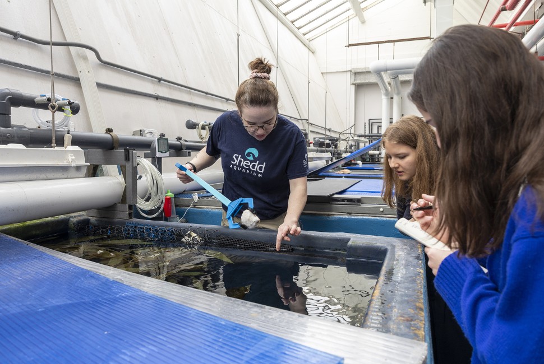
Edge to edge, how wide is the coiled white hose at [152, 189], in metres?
Approx. 0.14 meters

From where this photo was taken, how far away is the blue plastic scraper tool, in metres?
Approx. 1.93 meters

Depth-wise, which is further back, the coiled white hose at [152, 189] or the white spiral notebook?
The coiled white hose

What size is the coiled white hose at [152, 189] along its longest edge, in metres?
Approx. 0.29 meters

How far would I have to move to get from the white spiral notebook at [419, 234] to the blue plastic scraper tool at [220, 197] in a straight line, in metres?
Approx. 0.86 meters

